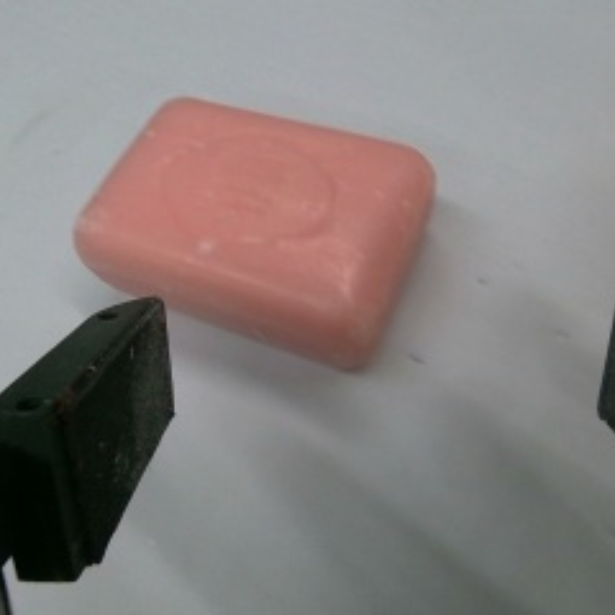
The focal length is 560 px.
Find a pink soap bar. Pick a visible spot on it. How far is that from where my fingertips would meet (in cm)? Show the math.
Where the fingertips would meet: at (383, 339), depth ≈ 11.2 cm
Pink soap bar: at (254, 211), depth ≈ 12.8 cm
Ahead = object depth - fingertip depth = 12.8 - 11.2 = 1.6 cm
Right of the fingertips ≈ -2.8 cm
Down from the fingertips ≈ -2.9 cm
Distance = √(ahead² + right² + down²) = √(1.6² + (-2.8)² + (-2.9)²) = 4.3 cm
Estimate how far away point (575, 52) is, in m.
0.180
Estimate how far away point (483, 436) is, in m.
0.126
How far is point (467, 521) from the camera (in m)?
0.118
